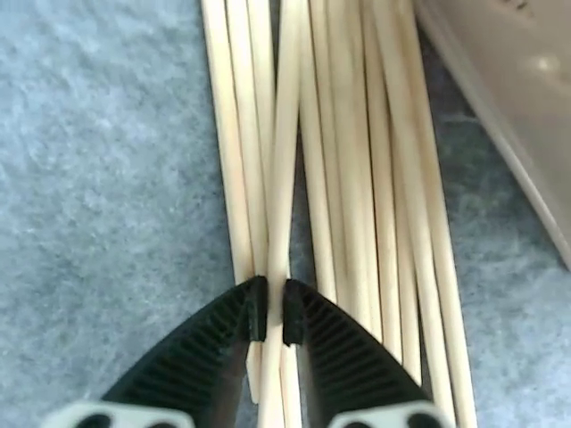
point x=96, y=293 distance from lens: 5 inches
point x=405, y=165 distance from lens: 4 inches
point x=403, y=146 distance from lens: 4 inches
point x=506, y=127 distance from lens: 5 inches
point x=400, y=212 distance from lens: 5 inches
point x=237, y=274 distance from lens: 5 inches
